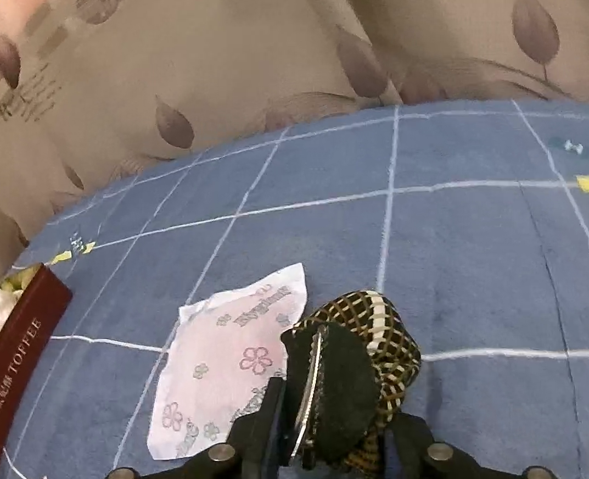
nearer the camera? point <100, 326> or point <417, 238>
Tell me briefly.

Point <417, 238>, by the look of it.

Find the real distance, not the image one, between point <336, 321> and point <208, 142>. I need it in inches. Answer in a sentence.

The distance is about 15.1 in.

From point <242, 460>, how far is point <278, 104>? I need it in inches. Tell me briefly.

14.7 in

